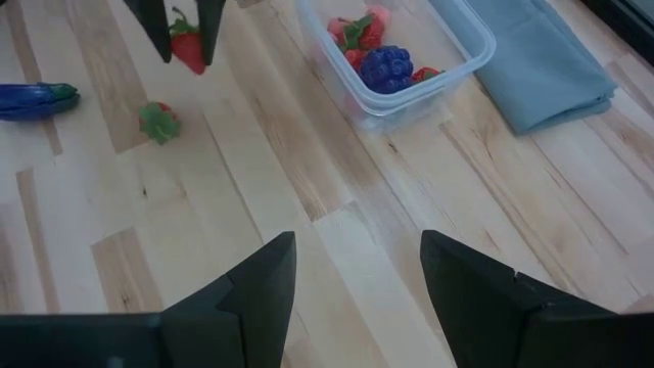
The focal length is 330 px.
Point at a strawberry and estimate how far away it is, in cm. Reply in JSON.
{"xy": [185, 34], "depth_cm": 28.1}
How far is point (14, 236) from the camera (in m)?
0.284
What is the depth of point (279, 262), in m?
0.082
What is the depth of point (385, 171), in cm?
31.0
